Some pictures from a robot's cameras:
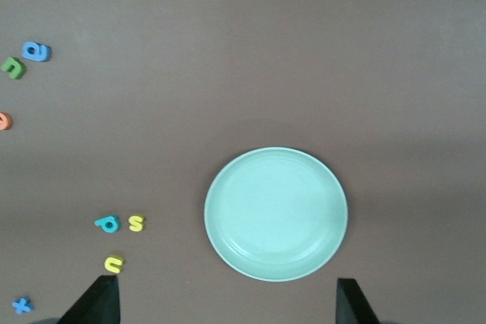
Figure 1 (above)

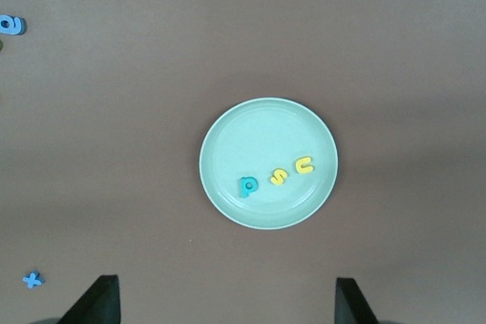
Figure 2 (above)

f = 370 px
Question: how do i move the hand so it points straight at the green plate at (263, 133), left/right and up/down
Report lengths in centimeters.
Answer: right: 2.6, up: 4.2

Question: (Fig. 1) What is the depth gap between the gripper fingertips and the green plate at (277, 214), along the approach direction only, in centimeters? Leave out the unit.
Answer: 36.7

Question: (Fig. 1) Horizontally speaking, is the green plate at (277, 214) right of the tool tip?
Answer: yes

